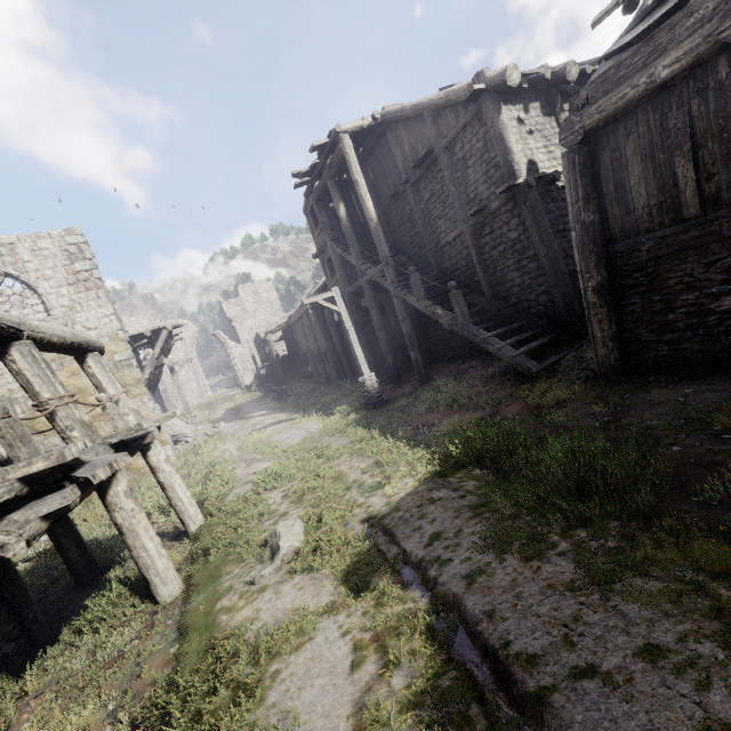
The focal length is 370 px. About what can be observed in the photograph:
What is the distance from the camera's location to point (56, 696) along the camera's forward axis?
4.15 meters

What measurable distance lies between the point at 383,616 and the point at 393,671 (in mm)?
601

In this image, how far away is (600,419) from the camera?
6.26 m

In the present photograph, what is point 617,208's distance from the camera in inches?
264

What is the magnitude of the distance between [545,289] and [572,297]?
0.84 m

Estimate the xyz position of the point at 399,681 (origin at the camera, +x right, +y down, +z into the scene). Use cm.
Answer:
(26, 245, 283)

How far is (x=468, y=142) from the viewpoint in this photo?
38.7 ft

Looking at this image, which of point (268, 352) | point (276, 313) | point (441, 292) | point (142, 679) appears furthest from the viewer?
point (276, 313)

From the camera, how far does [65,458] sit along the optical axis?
3783 millimetres

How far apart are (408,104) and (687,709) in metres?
16.3

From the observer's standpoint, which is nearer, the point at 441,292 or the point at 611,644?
the point at 611,644

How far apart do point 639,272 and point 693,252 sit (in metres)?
0.86

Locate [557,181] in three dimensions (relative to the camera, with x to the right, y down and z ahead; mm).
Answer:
(5673, -5437, 10773)

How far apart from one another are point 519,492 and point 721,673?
2.27 m

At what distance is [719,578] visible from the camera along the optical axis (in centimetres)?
268

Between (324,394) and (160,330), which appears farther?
(324,394)

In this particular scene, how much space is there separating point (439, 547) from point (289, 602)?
1791 millimetres

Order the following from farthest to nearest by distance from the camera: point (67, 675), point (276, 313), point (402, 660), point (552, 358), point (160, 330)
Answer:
1. point (276, 313)
2. point (160, 330)
3. point (552, 358)
4. point (67, 675)
5. point (402, 660)

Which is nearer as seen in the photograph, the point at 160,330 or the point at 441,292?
the point at 441,292

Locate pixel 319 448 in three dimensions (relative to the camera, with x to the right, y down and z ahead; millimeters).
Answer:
(-1298, 2324, 10258)

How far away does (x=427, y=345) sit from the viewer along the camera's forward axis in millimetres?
17625

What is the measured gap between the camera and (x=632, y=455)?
447cm

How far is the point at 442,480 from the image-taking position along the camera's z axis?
5906mm
